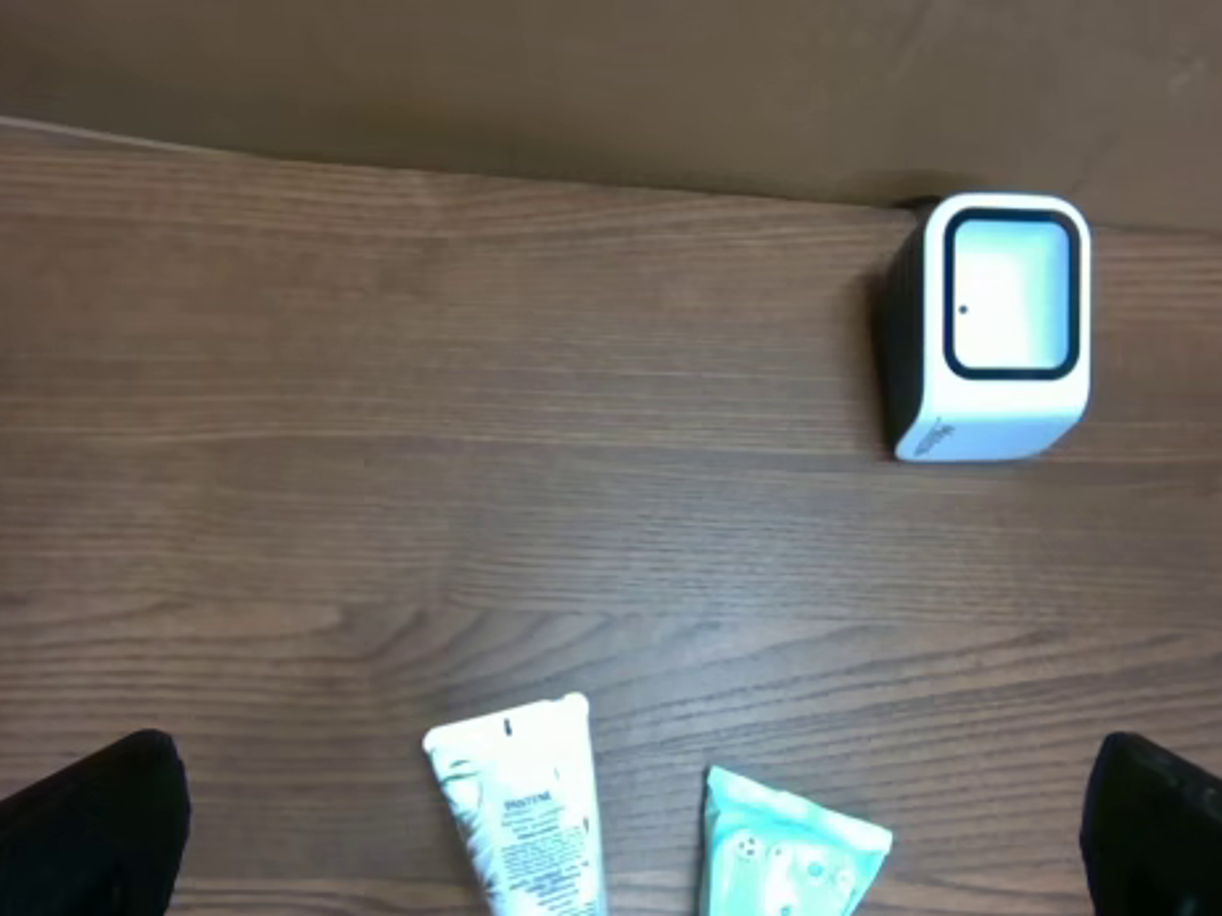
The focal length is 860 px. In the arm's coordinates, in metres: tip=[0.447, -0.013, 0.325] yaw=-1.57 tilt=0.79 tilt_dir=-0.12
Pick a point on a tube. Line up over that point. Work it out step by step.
Tube: pixel (508, 756)
Where the gripper would land: (528, 770)
Error right in the image: about -0.010 m
Error up in the image: about 0.006 m
Image right, in the arm's axes = (cos(yaw), sin(yaw)) = (cos(-1.57), sin(-1.57)) = (0.001, -1.000)
Image up, in the arm's axes = (-sin(yaw), cos(yaw)) = (1.000, 0.001)
Move = error right * image right + error up * image up = -0.010 * (0.001, -1.000) + 0.006 * (1.000, 0.001) = (0.006, 0.010) m
New position = tip + move = (0.447, -0.013) + (0.006, 0.010) = (0.453, -0.003) m
Length of the move = sqrt(0.006^2 + 0.010^2) = 0.012 m
Lined up before moving (within 0.02 m)? 0.012 < 0.02, so yes
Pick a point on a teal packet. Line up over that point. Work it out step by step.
Teal packet: pixel (795, 856)
Where the gripper would land: (528, 770)
Error right in the image: about 0.122 m
Error up in the image: about -0.036 m
Image right, in the arm's axes = (cos(yaw), sin(yaw)) = (cos(-1.57), sin(-1.57)) = (0.001, -1.000)
Image up, in the arm's axes = (-sin(yaw), cos(yaw)) = (1.000, 0.001)
Move = error right * image right + error up * image up = 0.122 * (0.001, -1.000) + (-0.036) * (1.000, 0.001) = (-0.036, -0.122) m
New position = tip + move = (0.447, -0.013) + (-0.036, -0.122) = (0.411, -0.135) m
Length of the move = sqrt((-0.036)^2 + (-0.122)^2) = 0.127 m
Lined up before moving (within 0.02 m)? 0.127 >= 0.02, so no
